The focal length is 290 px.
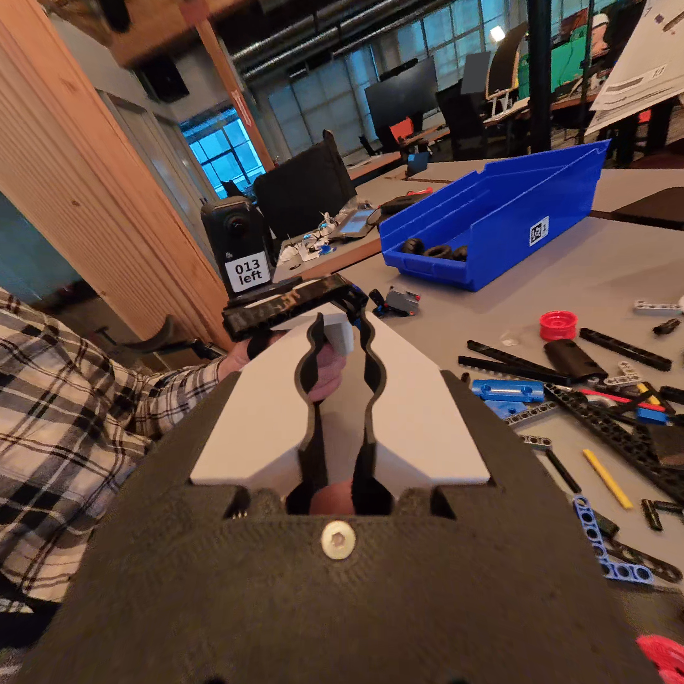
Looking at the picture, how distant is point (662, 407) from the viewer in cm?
20.9

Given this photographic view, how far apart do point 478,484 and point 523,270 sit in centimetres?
44.9

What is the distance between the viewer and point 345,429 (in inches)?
12.27

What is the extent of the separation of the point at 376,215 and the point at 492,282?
19.23 inches

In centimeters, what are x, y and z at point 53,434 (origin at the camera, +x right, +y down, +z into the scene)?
(-21.2, 6.8, 21.1)

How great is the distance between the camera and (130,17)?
3375mm

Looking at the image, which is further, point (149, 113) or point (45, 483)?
point (149, 113)

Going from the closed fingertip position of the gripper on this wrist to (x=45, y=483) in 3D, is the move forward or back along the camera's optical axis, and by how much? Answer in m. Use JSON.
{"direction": "forward", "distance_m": 0.040}

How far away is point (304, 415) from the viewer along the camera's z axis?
78 mm

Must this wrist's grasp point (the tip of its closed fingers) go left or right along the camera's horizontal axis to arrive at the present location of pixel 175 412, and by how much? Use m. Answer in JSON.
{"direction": "left", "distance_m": 0.197}

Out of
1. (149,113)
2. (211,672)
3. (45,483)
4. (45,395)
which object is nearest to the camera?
(211,672)

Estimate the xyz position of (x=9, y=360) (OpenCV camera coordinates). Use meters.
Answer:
(-0.254, 0.014, 0.219)

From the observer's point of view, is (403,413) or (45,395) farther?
(45,395)

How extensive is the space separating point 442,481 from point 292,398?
44mm

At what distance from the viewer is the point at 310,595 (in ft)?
0.142

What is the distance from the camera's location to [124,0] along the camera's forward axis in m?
3.280

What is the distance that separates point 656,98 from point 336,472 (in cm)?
43.0

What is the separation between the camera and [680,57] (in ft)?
0.768

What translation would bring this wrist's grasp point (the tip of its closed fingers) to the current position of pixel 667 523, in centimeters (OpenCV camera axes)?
(18.7, 12.0, 1.3)

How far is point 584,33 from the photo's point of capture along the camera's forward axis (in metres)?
2.129

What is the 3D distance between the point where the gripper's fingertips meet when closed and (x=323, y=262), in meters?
0.595

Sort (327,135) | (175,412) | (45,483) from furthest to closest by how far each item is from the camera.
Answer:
(327,135) → (175,412) → (45,483)

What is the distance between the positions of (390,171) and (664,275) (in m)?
1.651

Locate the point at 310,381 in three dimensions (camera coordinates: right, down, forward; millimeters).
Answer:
(-12, 14, 105)

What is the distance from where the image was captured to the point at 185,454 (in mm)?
67

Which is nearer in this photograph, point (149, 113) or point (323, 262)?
point (323, 262)

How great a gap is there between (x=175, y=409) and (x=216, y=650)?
0.353 meters
